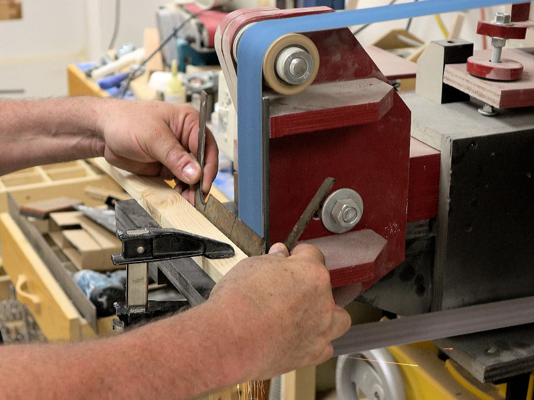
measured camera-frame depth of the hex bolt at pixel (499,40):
1055 millimeters
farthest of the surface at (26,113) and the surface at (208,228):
The surface at (26,113)
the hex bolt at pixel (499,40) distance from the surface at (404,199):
203 millimeters
